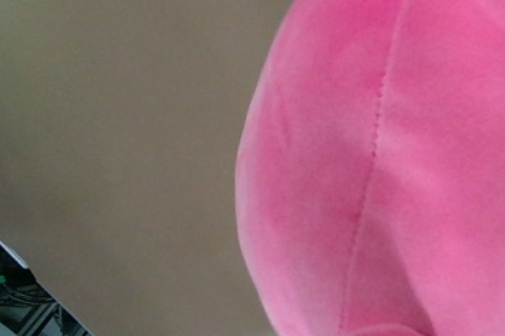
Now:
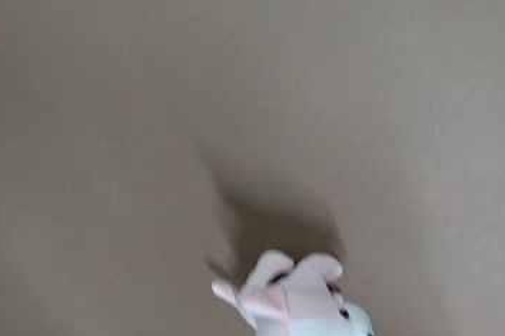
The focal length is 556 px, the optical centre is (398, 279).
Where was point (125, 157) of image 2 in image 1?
hidden
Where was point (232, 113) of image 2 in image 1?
hidden
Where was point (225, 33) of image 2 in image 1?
hidden
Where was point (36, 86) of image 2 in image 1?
hidden
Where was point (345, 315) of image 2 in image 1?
out of view
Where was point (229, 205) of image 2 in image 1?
hidden
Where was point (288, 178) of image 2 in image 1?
hidden
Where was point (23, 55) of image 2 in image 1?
hidden
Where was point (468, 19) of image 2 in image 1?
out of view
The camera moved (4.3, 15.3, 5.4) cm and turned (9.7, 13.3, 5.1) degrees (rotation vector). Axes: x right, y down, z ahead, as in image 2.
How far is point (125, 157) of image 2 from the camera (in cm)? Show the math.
Match in image 1: hidden, so can't triangulate
Depth ≈ 54.5 cm
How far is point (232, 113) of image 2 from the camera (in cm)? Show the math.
Match in image 1: hidden, so can't triangulate
Depth ≈ 52.6 cm
